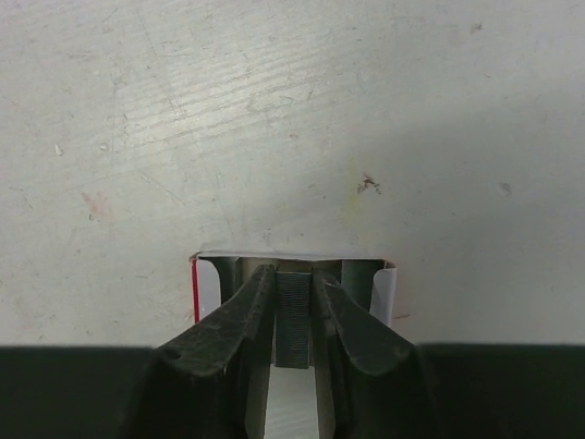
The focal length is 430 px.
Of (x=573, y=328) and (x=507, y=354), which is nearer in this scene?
(x=507, y=354)

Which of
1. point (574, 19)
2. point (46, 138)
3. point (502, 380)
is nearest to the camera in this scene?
point (502, 380)

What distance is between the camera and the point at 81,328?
6.68 inches

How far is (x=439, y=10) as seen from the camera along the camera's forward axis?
135 millimetres

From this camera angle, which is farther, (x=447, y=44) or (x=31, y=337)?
(x=31, y=337)

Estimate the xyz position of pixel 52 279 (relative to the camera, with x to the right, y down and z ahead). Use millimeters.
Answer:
(-93, 23, 167)

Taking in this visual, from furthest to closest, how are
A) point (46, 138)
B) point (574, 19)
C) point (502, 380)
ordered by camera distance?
point (46, 138)
point (574, 19)
point (502, 380)

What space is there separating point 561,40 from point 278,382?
0.154 m

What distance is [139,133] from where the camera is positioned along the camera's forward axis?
153 millimetres

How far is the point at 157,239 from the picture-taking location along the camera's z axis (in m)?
0.159

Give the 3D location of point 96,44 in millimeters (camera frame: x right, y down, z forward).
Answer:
(-67, -60, 148)

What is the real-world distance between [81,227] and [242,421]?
0.401 ft

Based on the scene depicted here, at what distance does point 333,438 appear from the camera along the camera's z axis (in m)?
0.071

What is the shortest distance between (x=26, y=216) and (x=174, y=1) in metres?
0.096

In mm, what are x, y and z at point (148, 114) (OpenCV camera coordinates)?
(-50, -37, 151)

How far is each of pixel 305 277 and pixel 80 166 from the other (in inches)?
3.60

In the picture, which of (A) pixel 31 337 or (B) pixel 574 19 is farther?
(A) pixel 31 337

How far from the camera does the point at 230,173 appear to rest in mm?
152

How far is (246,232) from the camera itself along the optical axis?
15.5 cm

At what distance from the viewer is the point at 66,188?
0.159 m

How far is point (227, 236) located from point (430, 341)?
0.084 metres

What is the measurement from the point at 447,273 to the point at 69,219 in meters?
0.140

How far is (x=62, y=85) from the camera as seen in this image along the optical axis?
0.499 ft
